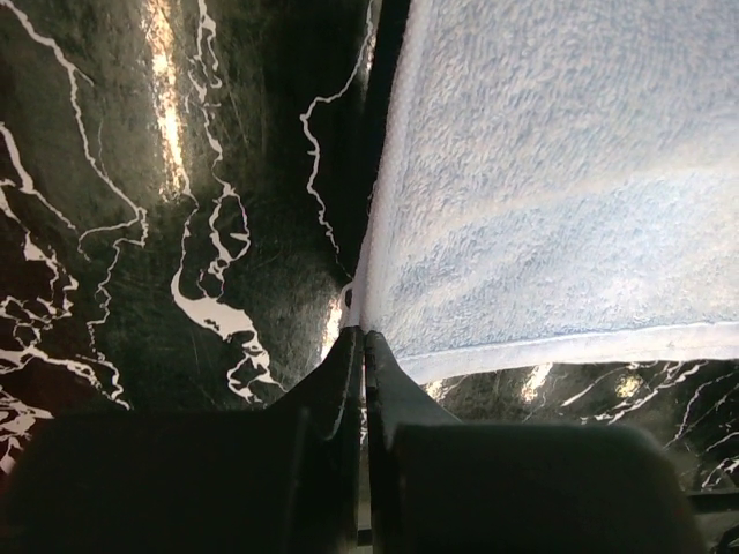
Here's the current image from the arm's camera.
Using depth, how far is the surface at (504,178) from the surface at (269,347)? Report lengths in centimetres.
10.2 centimetres
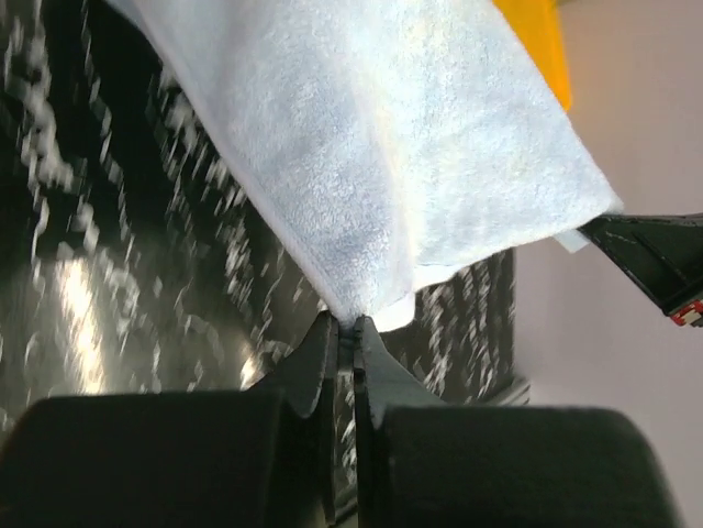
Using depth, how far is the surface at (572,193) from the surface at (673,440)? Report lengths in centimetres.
69.4 centimetres
